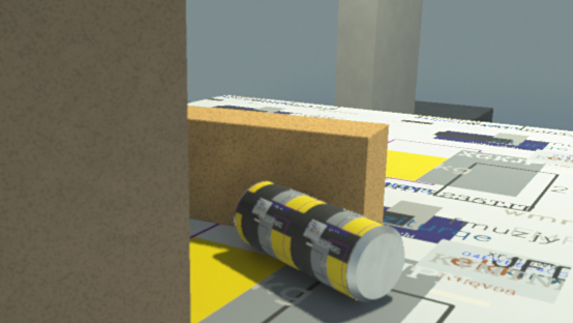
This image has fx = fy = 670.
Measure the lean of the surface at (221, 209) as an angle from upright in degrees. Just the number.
0
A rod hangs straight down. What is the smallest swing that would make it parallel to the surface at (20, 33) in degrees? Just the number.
0
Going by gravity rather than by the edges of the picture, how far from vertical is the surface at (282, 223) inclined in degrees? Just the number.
29
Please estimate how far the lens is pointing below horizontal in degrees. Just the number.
14
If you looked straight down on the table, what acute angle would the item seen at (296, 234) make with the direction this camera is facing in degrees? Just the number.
39
